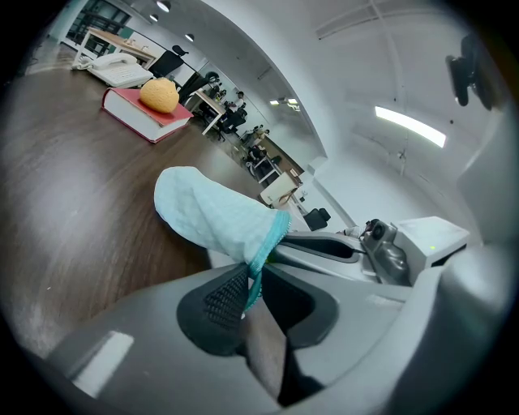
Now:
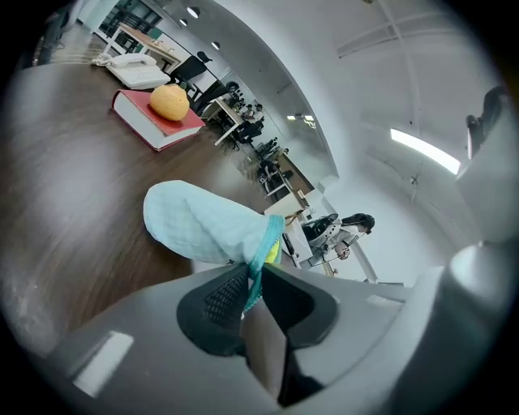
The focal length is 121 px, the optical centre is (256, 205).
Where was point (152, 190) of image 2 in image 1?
[164, 173]
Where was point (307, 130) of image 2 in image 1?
[291, 113]
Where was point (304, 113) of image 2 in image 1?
[287, 97]
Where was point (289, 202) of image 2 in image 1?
[283, 182]
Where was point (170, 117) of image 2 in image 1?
[162, 110]
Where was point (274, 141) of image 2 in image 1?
[260, 128]
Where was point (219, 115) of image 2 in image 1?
[200, 107]
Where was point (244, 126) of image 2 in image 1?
[227, 116]
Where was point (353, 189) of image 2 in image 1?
[343, 168]
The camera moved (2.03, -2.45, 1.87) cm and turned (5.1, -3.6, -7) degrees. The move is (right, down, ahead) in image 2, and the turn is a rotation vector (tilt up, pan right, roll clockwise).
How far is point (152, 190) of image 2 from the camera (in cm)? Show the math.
Same point in image 1: (164, 173)
Lens distortion: too large to triangulate
Estimated depth ≈ 13.6 cm
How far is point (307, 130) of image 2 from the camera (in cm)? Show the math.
Same point in image 1: (291, 113)
Lens distortion: too large to triangulate
Estimated depth ≈ 470.9 cm
